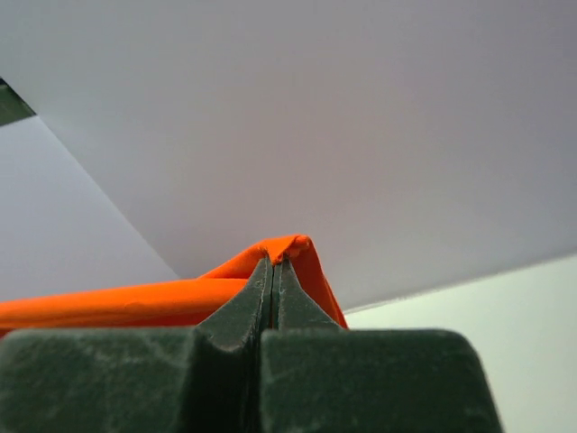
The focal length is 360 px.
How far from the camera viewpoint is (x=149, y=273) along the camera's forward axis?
1.09 m

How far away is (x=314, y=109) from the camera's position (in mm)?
760

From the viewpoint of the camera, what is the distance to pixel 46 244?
876mm

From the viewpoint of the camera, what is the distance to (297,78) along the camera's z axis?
0.74m

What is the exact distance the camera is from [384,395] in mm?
30

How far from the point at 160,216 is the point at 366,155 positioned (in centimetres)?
62.9

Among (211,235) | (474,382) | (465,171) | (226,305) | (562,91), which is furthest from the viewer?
(211,235)

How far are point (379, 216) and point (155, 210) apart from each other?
0.64 m

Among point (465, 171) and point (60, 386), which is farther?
point (465, 171)

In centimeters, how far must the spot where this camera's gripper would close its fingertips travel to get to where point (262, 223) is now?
81.2

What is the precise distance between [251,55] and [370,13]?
24.7 cm

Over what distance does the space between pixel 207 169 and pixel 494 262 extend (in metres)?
0.74

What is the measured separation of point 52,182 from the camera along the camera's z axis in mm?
946

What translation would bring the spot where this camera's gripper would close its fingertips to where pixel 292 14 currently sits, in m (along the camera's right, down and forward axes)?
(0.009, -0.409, 0.523)

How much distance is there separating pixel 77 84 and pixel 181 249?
0.53 metres

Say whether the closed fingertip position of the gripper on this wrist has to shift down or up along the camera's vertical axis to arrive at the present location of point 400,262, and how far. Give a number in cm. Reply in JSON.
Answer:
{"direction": "down", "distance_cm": 9.2}

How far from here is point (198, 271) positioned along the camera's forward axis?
3.701 feet

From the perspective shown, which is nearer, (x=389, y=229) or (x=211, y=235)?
(x=389, y=229)

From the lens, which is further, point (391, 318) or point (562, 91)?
point (391, 318)

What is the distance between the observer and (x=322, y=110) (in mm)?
757

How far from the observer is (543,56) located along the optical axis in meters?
0.61

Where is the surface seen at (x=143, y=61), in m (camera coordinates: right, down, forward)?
(-0.338, -0.359, 0.805)

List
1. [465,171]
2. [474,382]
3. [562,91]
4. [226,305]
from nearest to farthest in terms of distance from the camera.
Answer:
1. [474,382]
2. [226,305]
3. [562,91]
4. [465,171]

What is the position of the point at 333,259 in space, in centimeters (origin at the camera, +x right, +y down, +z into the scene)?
(11.4, 11.0, 95.7)

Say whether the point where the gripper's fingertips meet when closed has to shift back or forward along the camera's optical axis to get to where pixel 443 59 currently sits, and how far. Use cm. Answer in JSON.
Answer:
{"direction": "forward", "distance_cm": 49.8}

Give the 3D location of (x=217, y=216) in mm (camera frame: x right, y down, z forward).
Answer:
(-205, -4, 989)

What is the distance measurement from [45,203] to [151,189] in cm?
26.1
